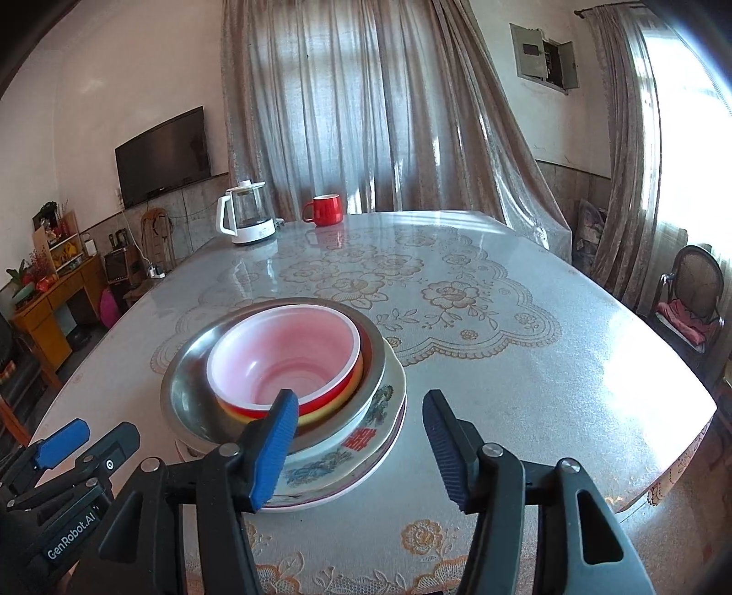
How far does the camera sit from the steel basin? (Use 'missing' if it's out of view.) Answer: 18.3 centimeters.
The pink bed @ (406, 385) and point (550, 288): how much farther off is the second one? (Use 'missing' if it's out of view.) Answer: missing
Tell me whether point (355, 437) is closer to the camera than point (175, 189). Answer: yes
